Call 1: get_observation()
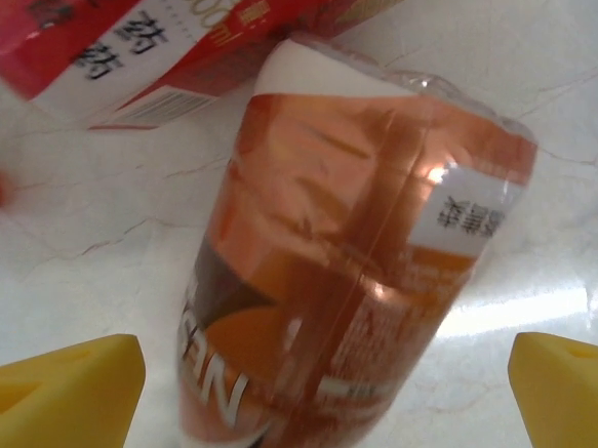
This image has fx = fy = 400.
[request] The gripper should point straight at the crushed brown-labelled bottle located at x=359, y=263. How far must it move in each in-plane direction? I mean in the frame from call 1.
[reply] right 0.5 cm, up 3.6 cm
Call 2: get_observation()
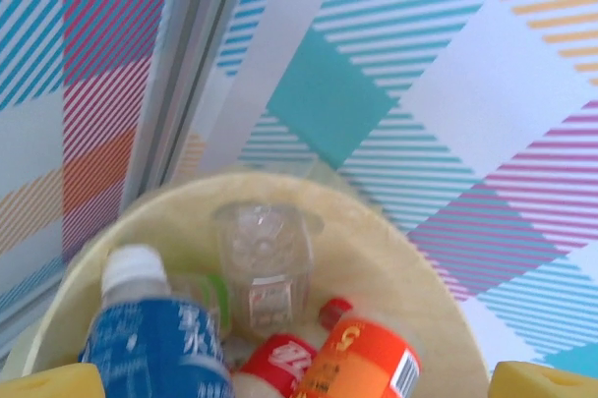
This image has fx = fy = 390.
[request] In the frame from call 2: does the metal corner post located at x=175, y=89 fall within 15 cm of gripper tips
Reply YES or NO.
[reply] NO
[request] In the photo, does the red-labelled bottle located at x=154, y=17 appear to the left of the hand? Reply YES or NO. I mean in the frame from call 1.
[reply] YES
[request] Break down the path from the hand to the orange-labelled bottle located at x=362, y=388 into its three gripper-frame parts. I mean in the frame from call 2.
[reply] right 3.5 cm, down 8.3 cm, forward 7.4 cm
